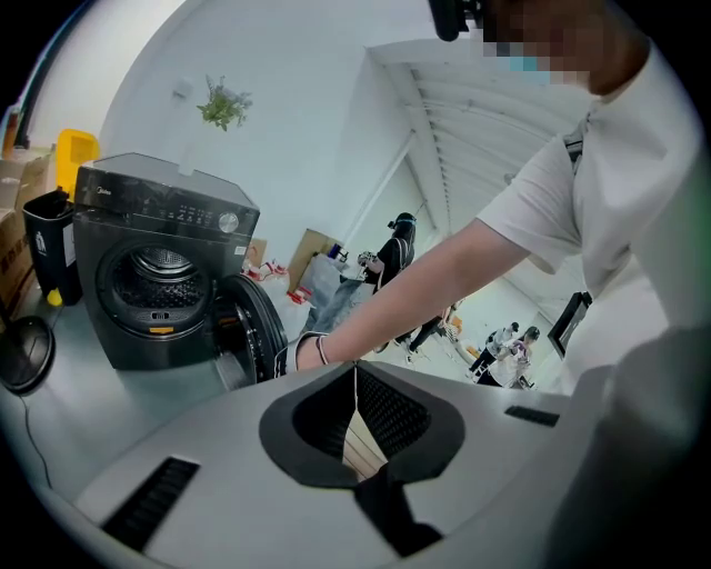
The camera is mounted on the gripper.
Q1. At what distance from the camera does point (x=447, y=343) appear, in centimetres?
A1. 343.8 cm.

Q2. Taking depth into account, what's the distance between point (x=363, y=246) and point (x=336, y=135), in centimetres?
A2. 145.0 cm.

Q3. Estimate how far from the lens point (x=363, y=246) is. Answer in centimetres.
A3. 230.6 cm.

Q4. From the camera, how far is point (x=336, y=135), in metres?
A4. 1.006 m.

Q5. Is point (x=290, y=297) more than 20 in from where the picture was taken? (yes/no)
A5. Yes.

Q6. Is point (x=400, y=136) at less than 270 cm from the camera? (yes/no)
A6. Yes.

